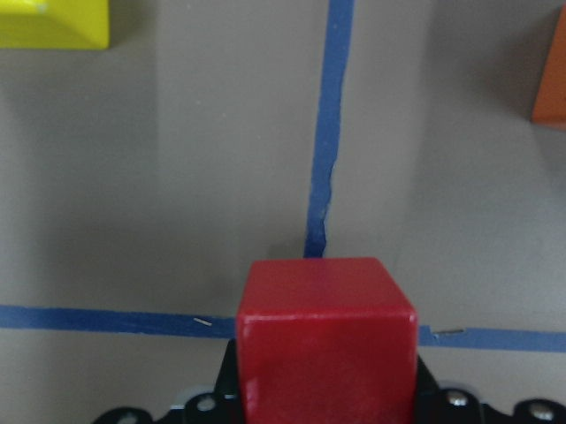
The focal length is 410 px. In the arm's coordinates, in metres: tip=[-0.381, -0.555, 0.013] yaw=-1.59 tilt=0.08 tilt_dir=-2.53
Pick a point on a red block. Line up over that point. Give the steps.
Red block: at (327, 326)
Spot straight below the gripper: (312, 338)
Gap right in the picture: about -0.003 m
Gap up in the picture: about 0.033 m
Picture right, in the arm's axes = (cos(yaw), sin(yaw)) = (cos(-1.59), sin(-1.59)) = (-0.019, -1.000)
Picture up, in the arm's axes = (-sin(yaw), cos(yaw)) = (1.000, -0.019)
Move = gap right * picture right + gap up * picture up = -0.003 * (-0.019, -1.000) + 0.033 * (1.000, -0.019) = (0.033, 0.002) m
New position = tip + move = (-0.381, -0.555) + (0.033, 0.002) = (-0.348, -0.553) m
Length of the move = sqrt(0.033^2 + 0.002^2) = 0.033 m
Lined up before the move (within 0.02 m)? 0.033 >= 0.02, so no
